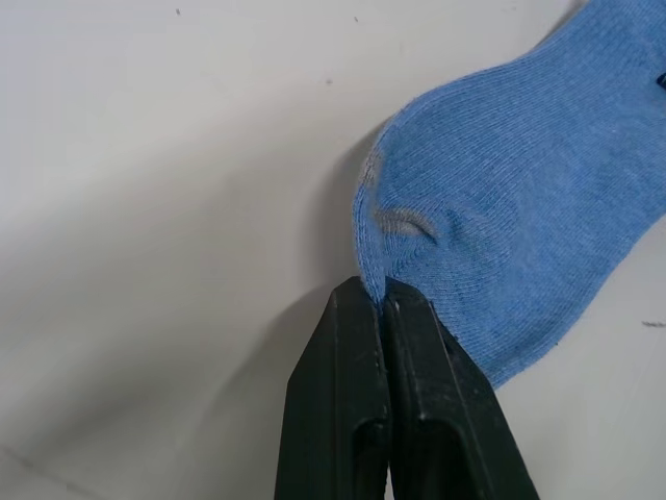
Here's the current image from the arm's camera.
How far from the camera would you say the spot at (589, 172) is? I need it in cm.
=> Around 13.4 centimeters.
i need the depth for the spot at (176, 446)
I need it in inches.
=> Close to 3.3 inches.
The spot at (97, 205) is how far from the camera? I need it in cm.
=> Estimated at 9.1 centimeters.
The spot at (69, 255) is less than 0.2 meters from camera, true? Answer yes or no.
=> Yes.
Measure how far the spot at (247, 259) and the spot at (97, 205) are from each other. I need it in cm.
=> About 3.5 centimeters apart.
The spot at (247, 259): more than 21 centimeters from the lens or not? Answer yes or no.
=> No.
